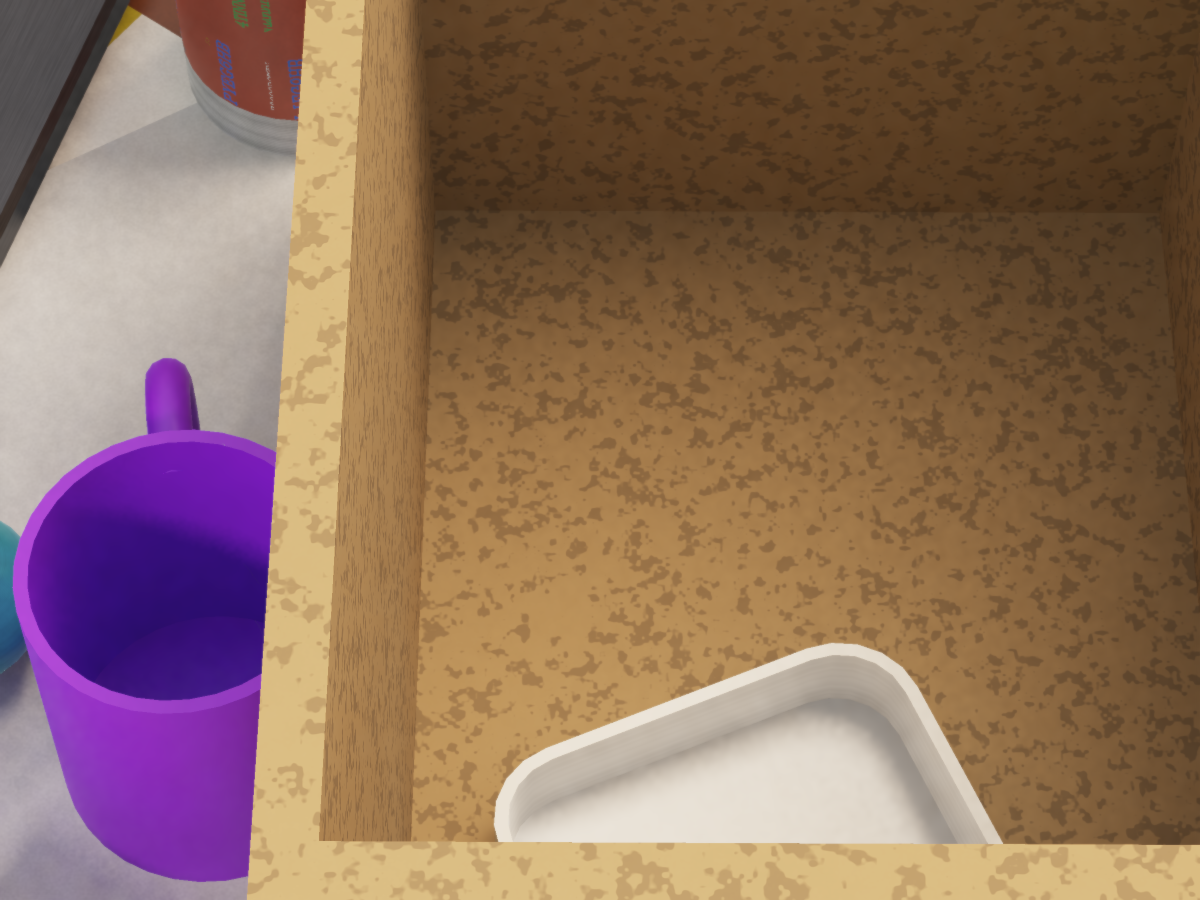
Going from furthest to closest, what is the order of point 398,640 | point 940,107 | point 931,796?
point 940,107 → point 931,796 → point 398,640

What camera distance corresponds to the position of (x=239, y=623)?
0.80 m

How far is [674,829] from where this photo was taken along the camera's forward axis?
30.17 inches

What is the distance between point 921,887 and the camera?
524 mm

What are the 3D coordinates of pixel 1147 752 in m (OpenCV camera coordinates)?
(0.123, 0.068, 0.780)

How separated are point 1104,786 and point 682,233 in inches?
7.02

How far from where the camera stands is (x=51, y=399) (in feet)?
2.74

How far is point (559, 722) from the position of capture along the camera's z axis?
784mm

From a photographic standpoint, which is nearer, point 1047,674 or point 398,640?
point 398,640

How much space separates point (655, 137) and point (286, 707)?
32.3 cm

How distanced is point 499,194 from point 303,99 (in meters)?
0.25

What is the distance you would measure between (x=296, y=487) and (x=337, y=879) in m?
0.07

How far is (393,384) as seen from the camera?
701 millimetres

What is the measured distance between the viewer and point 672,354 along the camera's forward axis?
83.8 cm

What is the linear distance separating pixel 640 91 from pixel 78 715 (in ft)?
0.69

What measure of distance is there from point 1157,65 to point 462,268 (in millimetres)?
175

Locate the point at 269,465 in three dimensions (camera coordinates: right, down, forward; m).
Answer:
(-0.070, 0.003, 0.733)

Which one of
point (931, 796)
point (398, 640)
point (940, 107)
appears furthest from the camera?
point (940, 107)

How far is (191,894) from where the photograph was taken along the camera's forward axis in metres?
0.77

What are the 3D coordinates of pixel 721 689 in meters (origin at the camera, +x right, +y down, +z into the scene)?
(0.027, 0.053, 0.762)

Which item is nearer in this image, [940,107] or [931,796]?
[931,796]

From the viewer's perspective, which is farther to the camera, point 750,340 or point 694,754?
point 750,340

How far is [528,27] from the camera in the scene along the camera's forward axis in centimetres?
80.1
